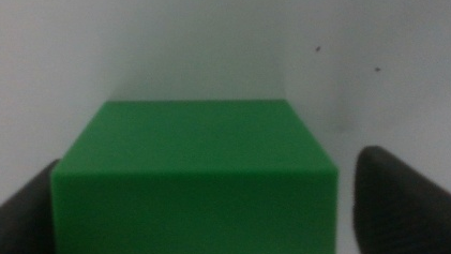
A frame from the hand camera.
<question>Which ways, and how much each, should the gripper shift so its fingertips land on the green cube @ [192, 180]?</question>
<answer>Left: 0.008m, up: 0.019m, back: 0.025m</answer>
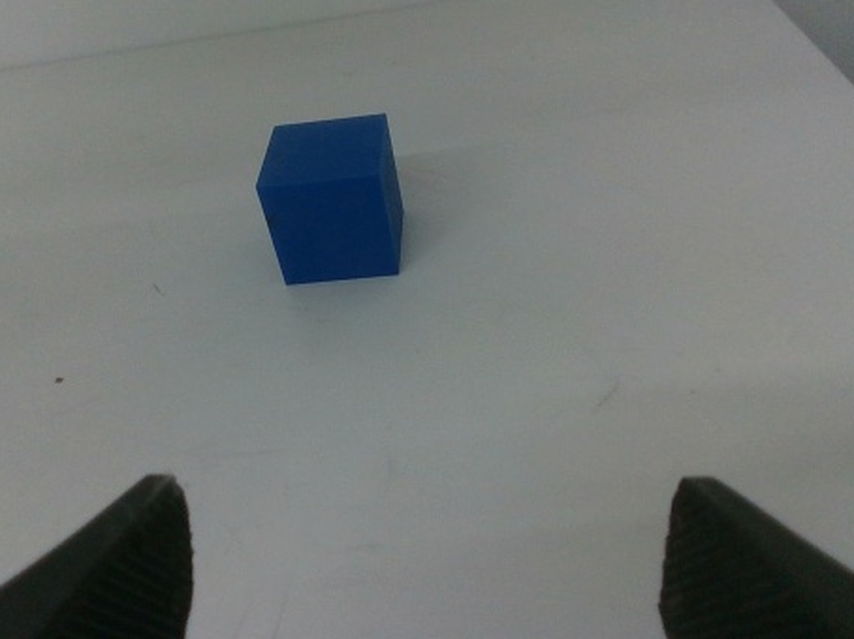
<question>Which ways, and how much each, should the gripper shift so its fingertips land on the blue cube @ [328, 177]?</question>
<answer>Left: 0.028m, up: 0.006m, forward: 0.230m</answer>
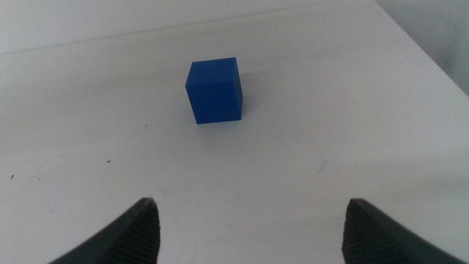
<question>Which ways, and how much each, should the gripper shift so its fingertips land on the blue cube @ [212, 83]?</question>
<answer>Left: 0.028m, up: 0.004m, forward: 0.228m</answer>
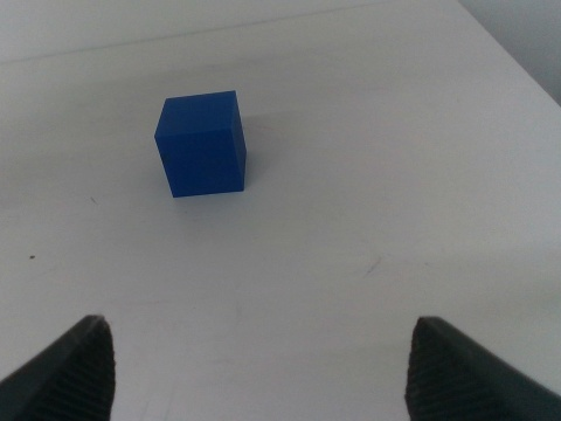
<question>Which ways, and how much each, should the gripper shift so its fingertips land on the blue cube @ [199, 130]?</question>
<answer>Left: 0.028m, up: 0.006m, forward: 0.230m</answer>
